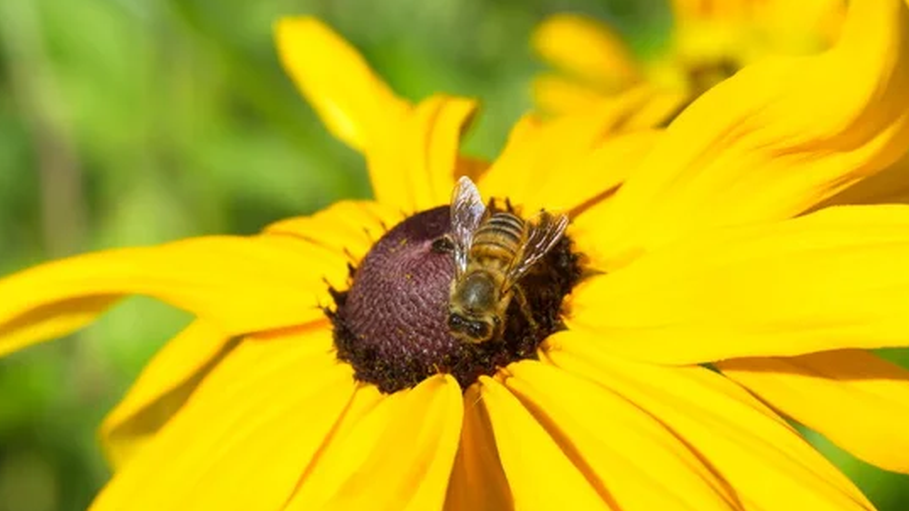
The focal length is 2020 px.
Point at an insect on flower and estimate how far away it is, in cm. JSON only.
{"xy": [493, 261], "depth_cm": 18.0}
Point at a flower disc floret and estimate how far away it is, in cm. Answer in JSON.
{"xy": [420, 310], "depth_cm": 17.9}
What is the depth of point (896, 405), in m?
0.16
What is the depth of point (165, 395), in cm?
19.8
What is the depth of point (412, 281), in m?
0.18
